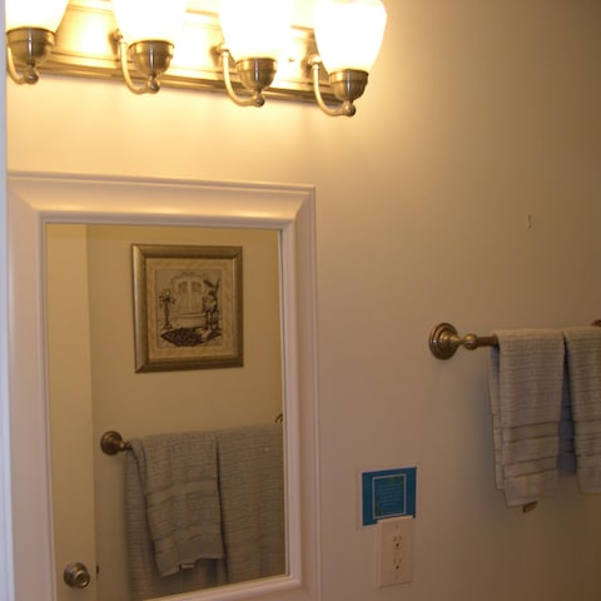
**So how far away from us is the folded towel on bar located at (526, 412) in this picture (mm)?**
Approx. 1930 millimeters.

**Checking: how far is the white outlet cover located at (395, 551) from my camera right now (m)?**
Approx. 1.896 meters.

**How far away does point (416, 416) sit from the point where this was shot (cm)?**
Approx. 192.0 centimeters.

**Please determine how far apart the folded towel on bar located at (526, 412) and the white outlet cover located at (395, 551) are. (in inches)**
Approx. 13.0 inches.

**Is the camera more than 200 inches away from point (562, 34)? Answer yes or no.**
No.

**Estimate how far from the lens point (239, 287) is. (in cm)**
Approx. 175.9 centimeters.

